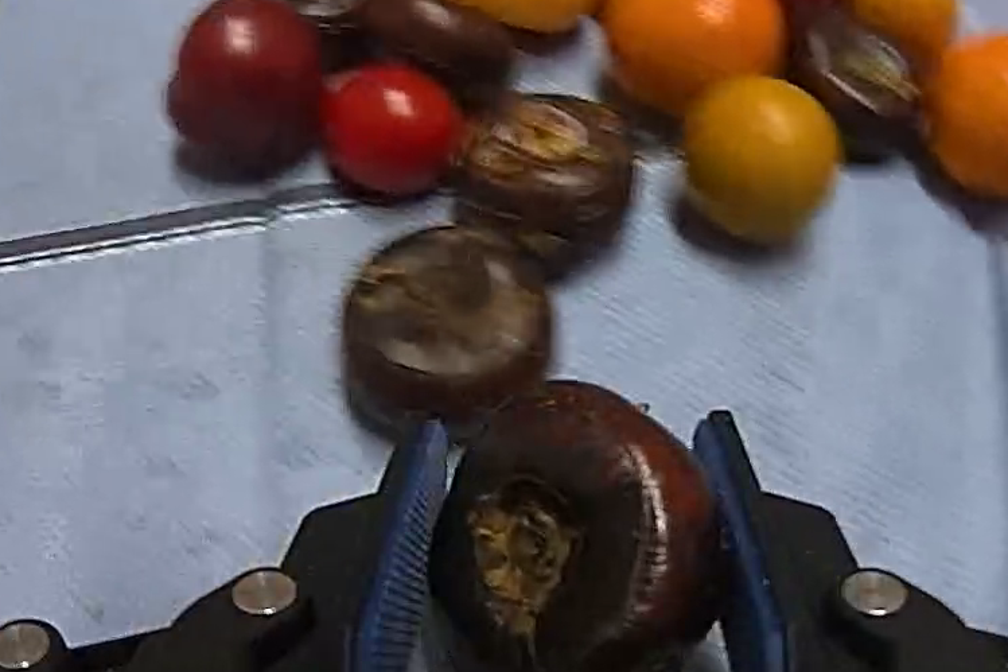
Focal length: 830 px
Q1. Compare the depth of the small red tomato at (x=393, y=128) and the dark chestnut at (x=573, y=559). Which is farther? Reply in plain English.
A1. The more distant is the small red tomato.

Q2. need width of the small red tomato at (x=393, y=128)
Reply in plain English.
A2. Best guess: 0.031 meters.

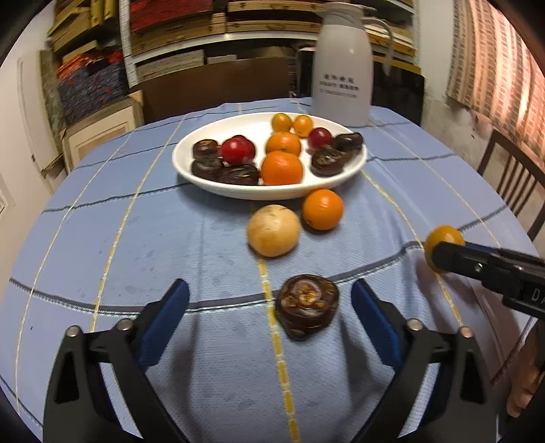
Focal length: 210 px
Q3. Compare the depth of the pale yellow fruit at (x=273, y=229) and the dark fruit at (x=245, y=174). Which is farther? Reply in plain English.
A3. The more distant is the dark fruit.

